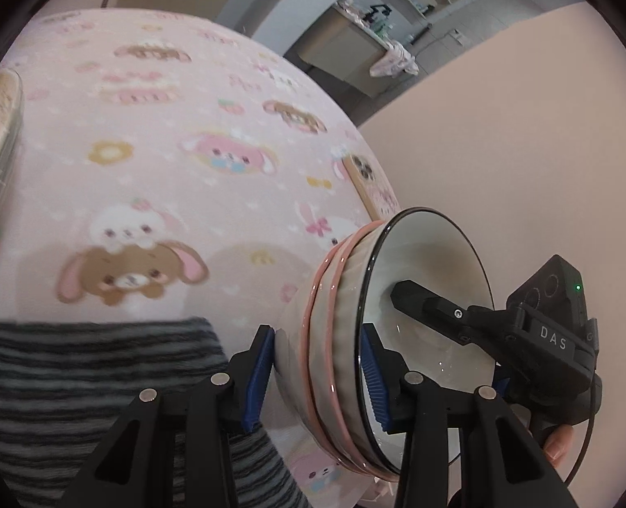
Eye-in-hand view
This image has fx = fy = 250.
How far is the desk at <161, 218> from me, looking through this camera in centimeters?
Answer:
roughly 14.3 centimeters
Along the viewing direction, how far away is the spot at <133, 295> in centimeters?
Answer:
roughly 11.6 centimeters
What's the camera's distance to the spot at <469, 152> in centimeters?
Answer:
roughly 37.5 centimeters
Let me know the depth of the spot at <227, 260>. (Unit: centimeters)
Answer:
roughly 16.5 centimeters
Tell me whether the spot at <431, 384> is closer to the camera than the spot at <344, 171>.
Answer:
yes
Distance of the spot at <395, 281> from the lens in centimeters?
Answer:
roughly 14.8 centimeters
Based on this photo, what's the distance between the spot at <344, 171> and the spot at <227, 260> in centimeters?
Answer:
roughly 20.2 centimeters
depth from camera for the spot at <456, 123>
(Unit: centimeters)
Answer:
roughly 38.2 centimeters
